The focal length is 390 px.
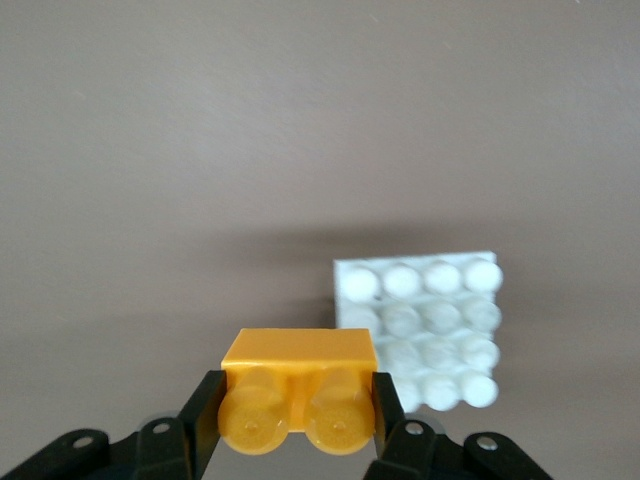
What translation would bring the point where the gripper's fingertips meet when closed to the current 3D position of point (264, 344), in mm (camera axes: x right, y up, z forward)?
(-15, 18, 6)

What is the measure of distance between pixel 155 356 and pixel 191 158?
6.27 inches

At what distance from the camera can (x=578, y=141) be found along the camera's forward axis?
0.302 m

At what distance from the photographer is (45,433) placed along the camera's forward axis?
31.4cm

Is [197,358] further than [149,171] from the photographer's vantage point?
Yes

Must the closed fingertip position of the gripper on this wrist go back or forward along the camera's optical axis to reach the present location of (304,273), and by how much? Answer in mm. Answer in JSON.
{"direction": "forward", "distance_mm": 142}

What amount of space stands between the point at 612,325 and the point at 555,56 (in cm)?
22.9

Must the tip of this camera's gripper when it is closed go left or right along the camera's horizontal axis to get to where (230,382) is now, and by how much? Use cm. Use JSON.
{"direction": "left", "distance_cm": 2.7}

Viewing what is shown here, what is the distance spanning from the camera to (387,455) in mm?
99

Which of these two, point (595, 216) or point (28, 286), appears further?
point (595, 216)

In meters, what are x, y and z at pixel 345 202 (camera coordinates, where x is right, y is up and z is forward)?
(0.017, 0.032, 0.298)

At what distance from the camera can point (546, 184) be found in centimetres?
30.6

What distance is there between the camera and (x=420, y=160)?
29.6cm

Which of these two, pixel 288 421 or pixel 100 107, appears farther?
pixel 100 107

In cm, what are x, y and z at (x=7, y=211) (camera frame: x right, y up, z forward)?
(-23.0, 2.4, 28.0)

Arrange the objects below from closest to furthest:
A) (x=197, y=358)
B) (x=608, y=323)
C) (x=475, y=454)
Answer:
(x=475, y=454), (x=197, y=358), (x=608, y=323)

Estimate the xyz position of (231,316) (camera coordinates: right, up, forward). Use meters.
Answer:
(-0.073, -0.057, 0.308)

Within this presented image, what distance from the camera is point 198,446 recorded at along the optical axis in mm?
122

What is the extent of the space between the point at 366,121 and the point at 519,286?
18.5 cm

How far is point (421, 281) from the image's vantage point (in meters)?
0.297

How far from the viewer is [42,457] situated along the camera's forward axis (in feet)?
0.325

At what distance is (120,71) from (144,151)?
5.6 centimetres

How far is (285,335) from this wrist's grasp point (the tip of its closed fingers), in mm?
26

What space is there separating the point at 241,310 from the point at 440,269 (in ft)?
0.517

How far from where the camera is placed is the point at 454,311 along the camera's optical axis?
0.968 feet

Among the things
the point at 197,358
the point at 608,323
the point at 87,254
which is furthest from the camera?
the point at 608,323

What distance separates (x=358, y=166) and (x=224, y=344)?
0.579ft
